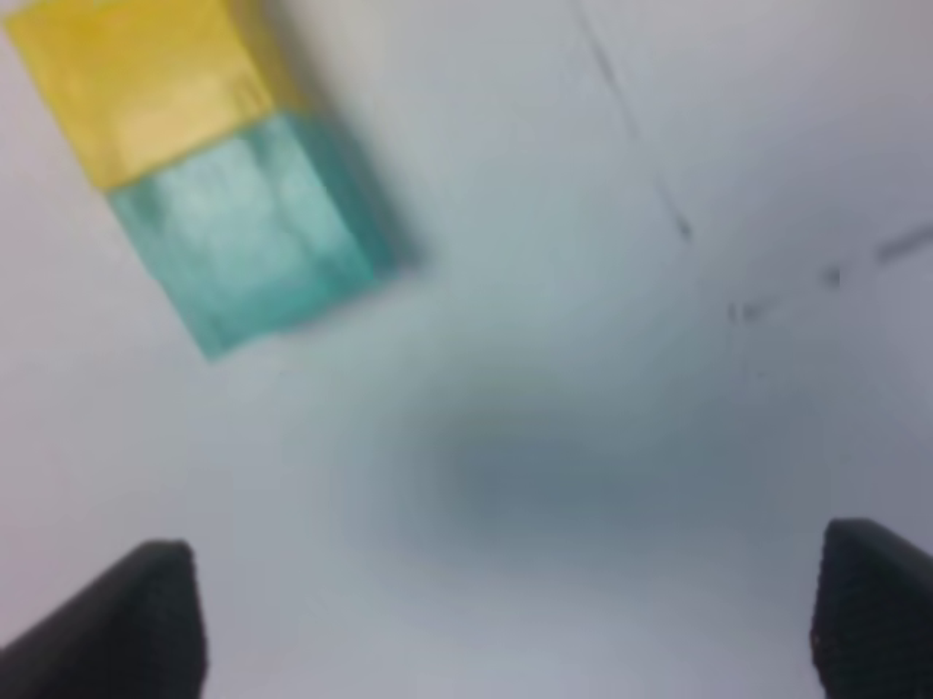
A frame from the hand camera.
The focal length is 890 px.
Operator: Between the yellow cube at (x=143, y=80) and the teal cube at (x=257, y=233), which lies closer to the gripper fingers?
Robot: The teal cube — that one's closer.
